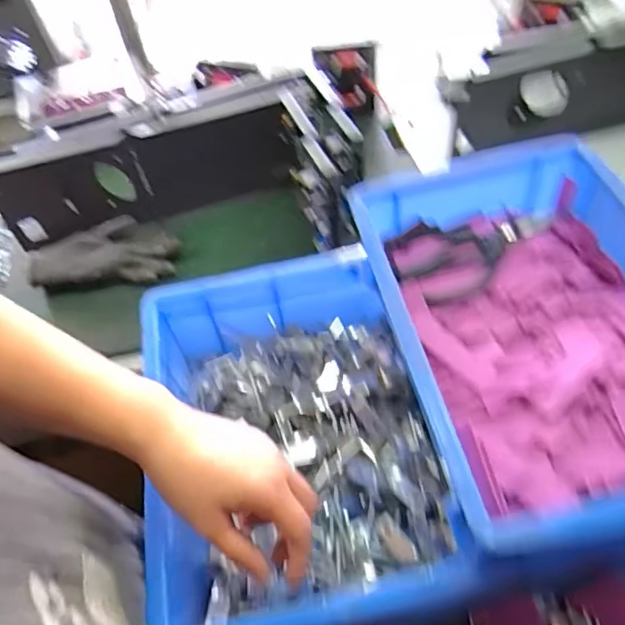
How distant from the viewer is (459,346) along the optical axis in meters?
0.399

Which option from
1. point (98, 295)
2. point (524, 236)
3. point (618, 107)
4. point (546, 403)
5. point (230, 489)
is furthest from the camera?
point (618, 107)

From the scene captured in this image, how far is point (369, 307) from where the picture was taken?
0.549 m

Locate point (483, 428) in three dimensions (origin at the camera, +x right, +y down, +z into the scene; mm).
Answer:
(114, 77, 362)

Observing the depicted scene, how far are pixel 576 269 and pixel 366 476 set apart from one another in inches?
9.84

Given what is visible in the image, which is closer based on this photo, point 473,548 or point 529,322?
point 473,548

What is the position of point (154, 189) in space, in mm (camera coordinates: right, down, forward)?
(-218, -170, 752)

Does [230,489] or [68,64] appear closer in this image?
[230,489]

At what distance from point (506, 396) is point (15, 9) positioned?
0.996 meters

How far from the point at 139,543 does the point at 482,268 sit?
33.3 centimetres

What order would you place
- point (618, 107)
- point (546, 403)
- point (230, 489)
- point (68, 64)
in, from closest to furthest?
point (230, 489) → point (546, 403) → point (618, 107) → point (68, 64)

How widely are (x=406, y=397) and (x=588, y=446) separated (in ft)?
0.604

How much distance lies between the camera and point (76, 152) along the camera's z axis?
647 millimetres

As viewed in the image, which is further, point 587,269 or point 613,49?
point 613,49

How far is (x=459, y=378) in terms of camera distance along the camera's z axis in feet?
1.271

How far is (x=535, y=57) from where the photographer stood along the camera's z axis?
0.730m

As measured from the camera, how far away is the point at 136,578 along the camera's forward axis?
13.88 inches

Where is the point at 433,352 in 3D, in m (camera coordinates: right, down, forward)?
(0.089, 0.030, 0.400)

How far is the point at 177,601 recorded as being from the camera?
405mm

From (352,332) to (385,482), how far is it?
0.158 m

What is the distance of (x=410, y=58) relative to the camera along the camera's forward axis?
157.0cm

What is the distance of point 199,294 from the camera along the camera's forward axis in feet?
1.681

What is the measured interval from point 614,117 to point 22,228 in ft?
2.848
